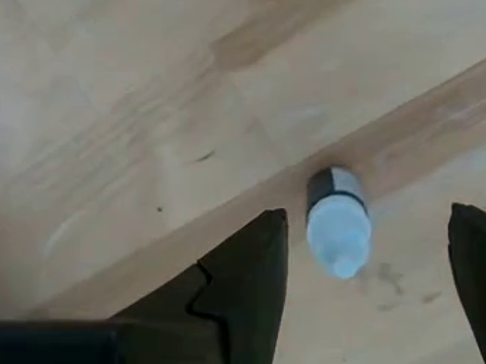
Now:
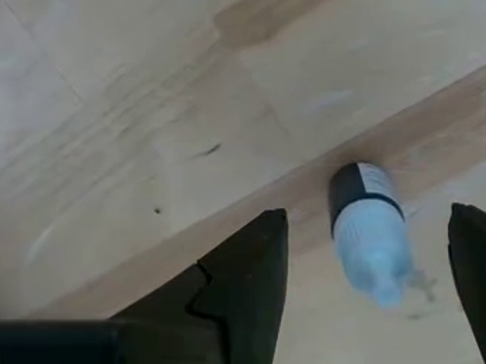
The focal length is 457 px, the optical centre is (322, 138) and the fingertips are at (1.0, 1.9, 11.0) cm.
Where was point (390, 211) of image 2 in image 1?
[356, 207]
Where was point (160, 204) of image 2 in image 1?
[162, 203]
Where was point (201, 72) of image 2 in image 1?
[198, 90]
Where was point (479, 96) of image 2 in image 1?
[434, 111]
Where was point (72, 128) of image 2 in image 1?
[88, 137]
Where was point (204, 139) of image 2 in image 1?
[200, 147]
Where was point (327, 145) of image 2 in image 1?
[306, 152]
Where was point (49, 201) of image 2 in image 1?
[66, 200]
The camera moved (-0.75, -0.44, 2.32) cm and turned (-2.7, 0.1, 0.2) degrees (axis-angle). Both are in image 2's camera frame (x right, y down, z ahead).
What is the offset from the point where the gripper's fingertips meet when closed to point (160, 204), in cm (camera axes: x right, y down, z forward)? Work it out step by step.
Same point in image 1: (162, 203)
Lens distortion: small
Without the rotation = (162, 203) rotated by (2.7, -0.1, -0.2) degrees = (162, 182)
Shift in y = 182 − 204 = -22 px
Pixels from centre = 182 − 138 = 44 px
Depth = (focal length × move down − pixels from centre × move ahead) ÷ shift = (457 × (-0.44) − 44 × 2.32) ÷ (-22) = (-201.08 − 102.08) ÷ (-22) = -303.16 ÷ (-22) = 13.8 cm
Right of the camera = (x − centre x) × depth ÷ focal length = (160 − 322) × 13.8 ÷ 457 = -4.9 cm
Down from the camera = (y − centre y) × depth ÷ focal length = (204 − 138) × 13.8 ÷ 457 = 2.0 cm
Offset = (right, down, depth) − fingertips = (-4.9, 2.0, 13.8) − (1.0, 1.9, 11.0) = (-5.9, 0.1, 2.8) cm
Between the fingers? no
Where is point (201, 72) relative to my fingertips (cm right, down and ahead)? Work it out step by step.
Same point in image 1: (198, 90)
Lens distortion: small
Without the rotation = (198, 90) rotated by (2.7, -0.1, -0.2) degrees = (196, 69)
Shift in x = 196 − 201 = -5 px, too small to triangulate
Depth ≈ 12.6 cm
Right of the camera = (x − centre x) × depth ÷ focal length = (201 − 322) × 12.6 ÷ 457 = -3.3 cm
Down from the camera = (y − centre y) × depth ÷ focal length = (72 − 138) × 12.6 ÷ 457 = -1.8 cm
Offset = (right, down, depth) − fingertips = (-3.3, -1.8, 12.6) − (1.0, 1.9, 11.0) = (-4.3, -3.7, 1.6) cm
Between the fingers? no
